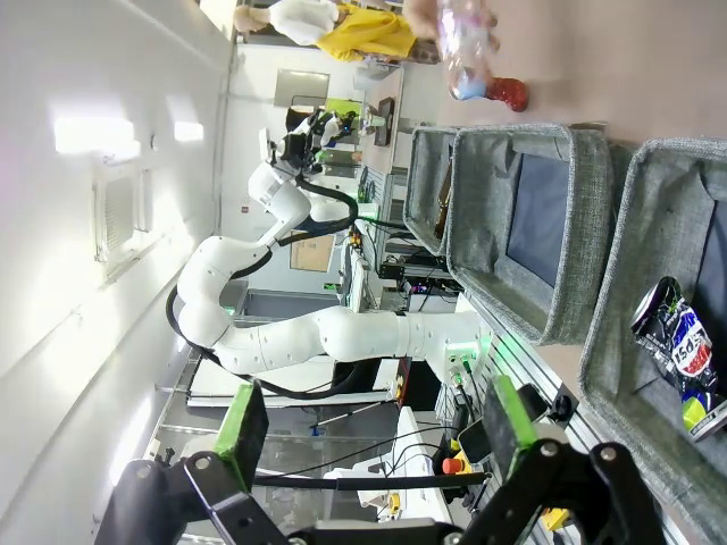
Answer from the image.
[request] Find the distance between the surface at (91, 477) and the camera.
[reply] Around 2.13 m
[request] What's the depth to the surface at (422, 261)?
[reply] Around 2.55 m
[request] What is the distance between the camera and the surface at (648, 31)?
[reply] Around 0.30 m
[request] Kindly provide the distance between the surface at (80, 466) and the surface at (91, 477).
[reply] Around 0.18 m
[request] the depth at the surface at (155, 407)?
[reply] Around 3.37 m
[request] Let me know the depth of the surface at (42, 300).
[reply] Around 1.78 m
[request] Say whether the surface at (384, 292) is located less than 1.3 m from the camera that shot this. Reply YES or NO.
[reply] NO
